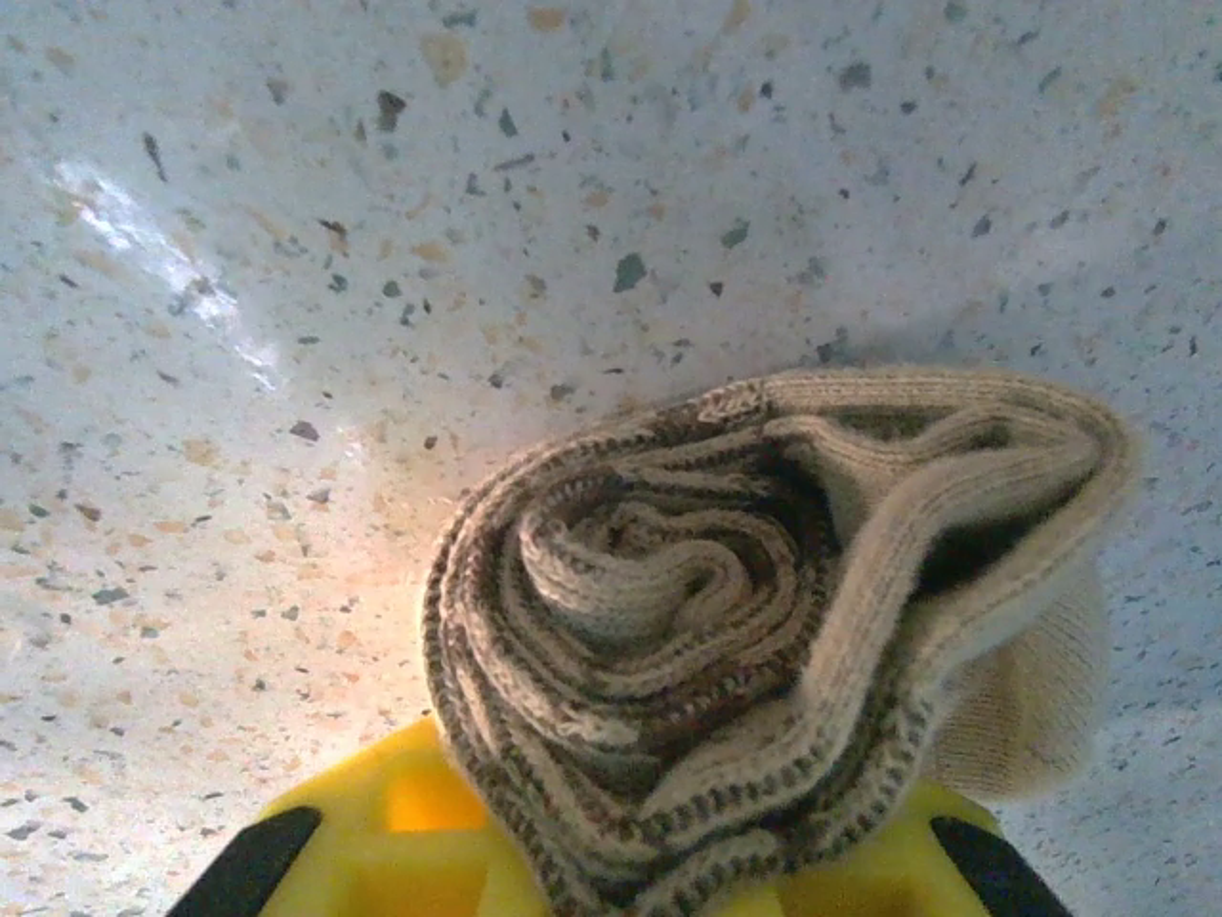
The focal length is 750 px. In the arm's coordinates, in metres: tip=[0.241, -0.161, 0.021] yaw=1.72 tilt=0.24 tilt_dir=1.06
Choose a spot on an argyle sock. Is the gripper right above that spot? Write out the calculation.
Argyle sock: at (726, 612)
Going straight down, the gripper lands at: (596, 618)
Offset right in the picture ≈ 0.011 m
Offset up in the picture ≈ 0.024 m
Picture right, in the arm's axes = (cos(yaw), sin(yaw)) = (cos(1.72), sin(1.72)) = (-0.149, 0.989)
Picture up, in the arm's axes = (-sin(yaw), cos(yaw)) = (-0.989, -0.149)
Move = offset right * picture right + offset up * picture up = 0.011 * (-0.149, 0.989) + 0.024 * (-0.989, -0.149) = (-0.025, 0.007) m
Target = tip + move = (0.241, -0.161) + (-0.025, 0.007) = (0.216, -0.154) m
Distance to move = sqrt((-0.025)^2 + 0.007^2) = 0.026 m
Lined up (within 0.02 m)? 0.026 >= 0.02, so no
